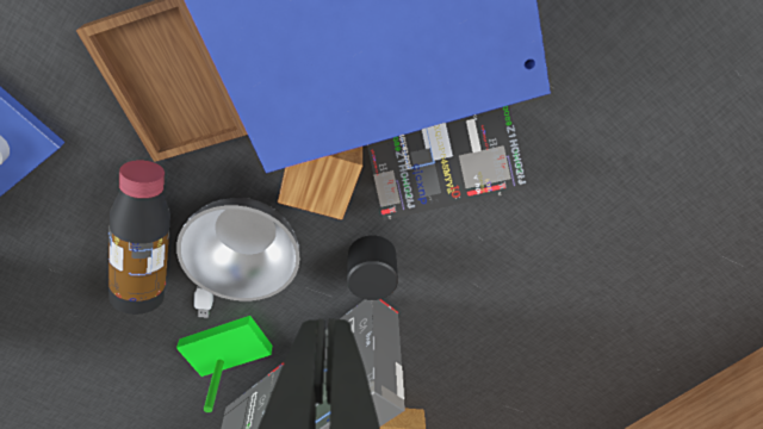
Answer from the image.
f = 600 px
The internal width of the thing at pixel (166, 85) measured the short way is 2.5 inches.
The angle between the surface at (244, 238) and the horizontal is 0 degrees.
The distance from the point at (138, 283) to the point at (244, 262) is 3.3 inches.
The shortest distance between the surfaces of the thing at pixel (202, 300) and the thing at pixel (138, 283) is 1.0 inches.
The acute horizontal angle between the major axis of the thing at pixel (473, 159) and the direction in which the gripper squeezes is 14 degrees.
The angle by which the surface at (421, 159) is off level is 32 degrees.
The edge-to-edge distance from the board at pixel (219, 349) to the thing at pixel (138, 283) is 2.4 inches.
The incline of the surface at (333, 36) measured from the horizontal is 0 degrees.
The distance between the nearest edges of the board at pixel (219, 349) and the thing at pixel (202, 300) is 0.8 inches.
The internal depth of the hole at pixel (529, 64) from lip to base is 0.4 inches.
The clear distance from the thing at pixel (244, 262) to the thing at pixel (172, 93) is 1.6 inches.
